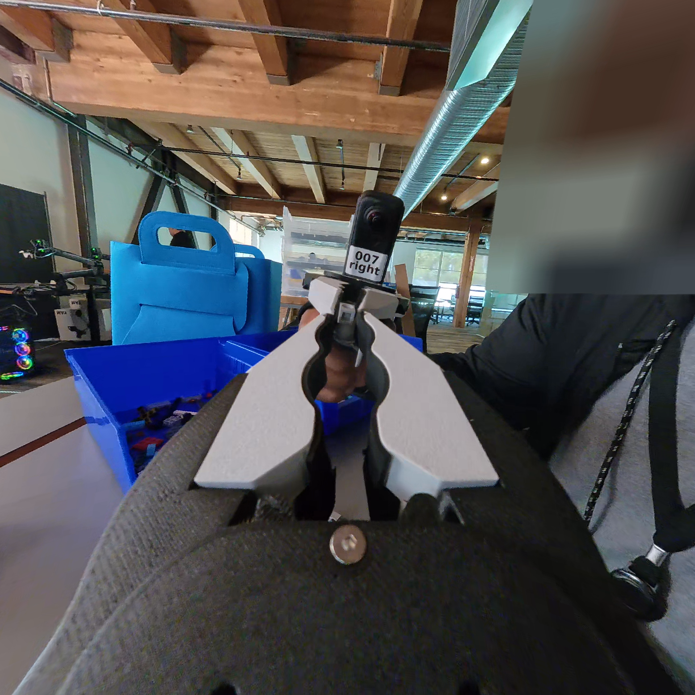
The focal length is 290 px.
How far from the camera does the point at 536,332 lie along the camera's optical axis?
0.36 m

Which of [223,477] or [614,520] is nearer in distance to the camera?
[223,477]

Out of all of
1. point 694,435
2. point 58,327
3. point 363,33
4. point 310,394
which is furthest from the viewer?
point 58,327

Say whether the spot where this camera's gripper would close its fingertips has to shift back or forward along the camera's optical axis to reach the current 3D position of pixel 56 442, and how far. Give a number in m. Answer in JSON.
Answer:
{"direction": "forward", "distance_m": 0.205}

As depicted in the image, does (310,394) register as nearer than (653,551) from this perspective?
Yes

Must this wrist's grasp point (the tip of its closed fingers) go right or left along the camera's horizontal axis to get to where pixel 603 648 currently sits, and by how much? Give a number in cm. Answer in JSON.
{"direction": "right", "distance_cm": 3.5}

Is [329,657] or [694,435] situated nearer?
[329,657]

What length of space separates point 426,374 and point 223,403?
62 mm

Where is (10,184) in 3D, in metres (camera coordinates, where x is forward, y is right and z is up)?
(3.229, -3.734, 1.802)

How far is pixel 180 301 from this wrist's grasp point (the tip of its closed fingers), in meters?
0.56

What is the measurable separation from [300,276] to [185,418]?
4.901 feet

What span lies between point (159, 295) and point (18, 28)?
4635 mm

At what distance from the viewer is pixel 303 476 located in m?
0.07

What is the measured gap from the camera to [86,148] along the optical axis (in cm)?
398.2

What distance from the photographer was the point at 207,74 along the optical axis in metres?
3.26

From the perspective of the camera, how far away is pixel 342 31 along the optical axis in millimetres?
2815

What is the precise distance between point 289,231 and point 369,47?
2.81 meters

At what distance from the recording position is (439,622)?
0.138 ft

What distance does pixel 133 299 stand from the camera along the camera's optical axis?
0.59 metres

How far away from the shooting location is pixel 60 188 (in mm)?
3770

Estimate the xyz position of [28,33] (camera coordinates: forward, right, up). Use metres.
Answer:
(2.840, -3.111, 3.059)

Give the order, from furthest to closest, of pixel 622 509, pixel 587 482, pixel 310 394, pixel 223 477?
pixel 587 482, pixel 622 509, pixel 310 394, pixel 223 477

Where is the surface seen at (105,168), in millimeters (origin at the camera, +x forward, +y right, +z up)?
(4398, -3655, 2705)

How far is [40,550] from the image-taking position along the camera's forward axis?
0.22 meters

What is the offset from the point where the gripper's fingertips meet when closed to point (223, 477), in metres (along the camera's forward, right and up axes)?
(-0.088, -0.028, -0.045)

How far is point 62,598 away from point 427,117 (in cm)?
434.9

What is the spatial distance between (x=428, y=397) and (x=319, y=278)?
0.524 feet
